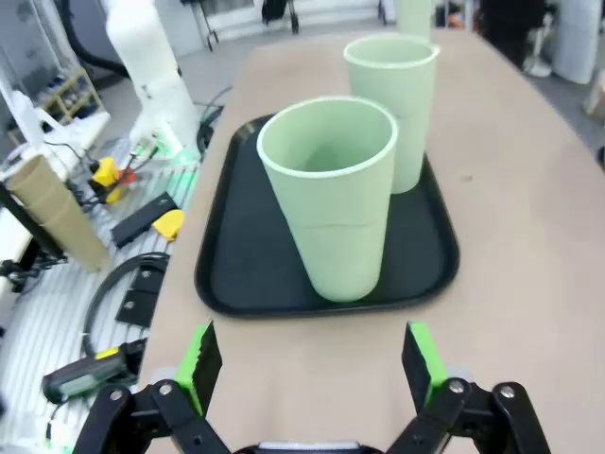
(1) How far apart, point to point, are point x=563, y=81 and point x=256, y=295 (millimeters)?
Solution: 3168 millimeters
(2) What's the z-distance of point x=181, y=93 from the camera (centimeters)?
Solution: 69.5 centimeters
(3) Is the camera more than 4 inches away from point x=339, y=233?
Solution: yes
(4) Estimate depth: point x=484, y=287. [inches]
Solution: 11.4 inches
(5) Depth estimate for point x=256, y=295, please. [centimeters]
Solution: 32.2 centimeters
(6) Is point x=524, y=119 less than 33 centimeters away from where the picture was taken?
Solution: no
